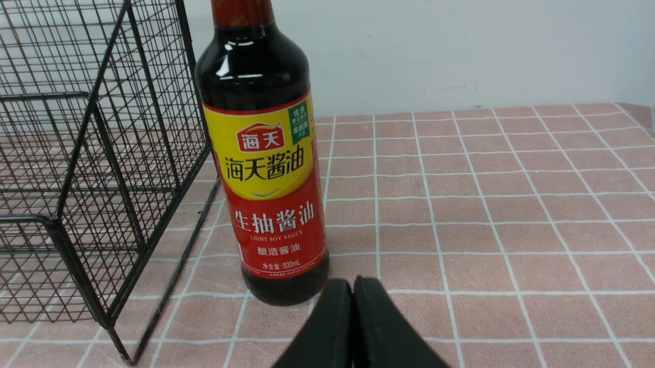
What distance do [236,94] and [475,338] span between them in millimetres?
210

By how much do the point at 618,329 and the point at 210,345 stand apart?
0.263m

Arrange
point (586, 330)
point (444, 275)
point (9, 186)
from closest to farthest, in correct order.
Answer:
1. point (586, 330)
2. point (444, 275)
3. point (9, 186)

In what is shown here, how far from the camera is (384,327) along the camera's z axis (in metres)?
0.088

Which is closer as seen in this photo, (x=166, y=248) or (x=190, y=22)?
(x=166, y=248)

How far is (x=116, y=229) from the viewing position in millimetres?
413

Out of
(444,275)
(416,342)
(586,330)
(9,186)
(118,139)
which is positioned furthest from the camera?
(118,139)

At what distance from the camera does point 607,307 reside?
0.314m

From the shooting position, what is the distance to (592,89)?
1.883 ft

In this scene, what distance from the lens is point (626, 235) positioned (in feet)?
1.222

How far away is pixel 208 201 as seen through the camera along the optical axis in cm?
43.9

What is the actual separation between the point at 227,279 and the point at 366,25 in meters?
0.341

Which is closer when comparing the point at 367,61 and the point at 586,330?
the point at 586,330

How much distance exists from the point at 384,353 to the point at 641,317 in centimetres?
30.2

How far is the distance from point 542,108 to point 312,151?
0.416m

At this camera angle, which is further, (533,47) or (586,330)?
(533,47)

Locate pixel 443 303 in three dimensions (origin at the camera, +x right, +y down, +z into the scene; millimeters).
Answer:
(74, 78, 324)

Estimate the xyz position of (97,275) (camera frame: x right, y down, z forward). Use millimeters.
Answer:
(-186, 65, 363)

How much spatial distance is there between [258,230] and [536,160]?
0.325m

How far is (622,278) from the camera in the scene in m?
0.335

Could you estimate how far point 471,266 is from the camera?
13.91 inches

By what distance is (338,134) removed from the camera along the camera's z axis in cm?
55.5

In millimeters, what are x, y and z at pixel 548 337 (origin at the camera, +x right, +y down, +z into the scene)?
(134, 92, 296)
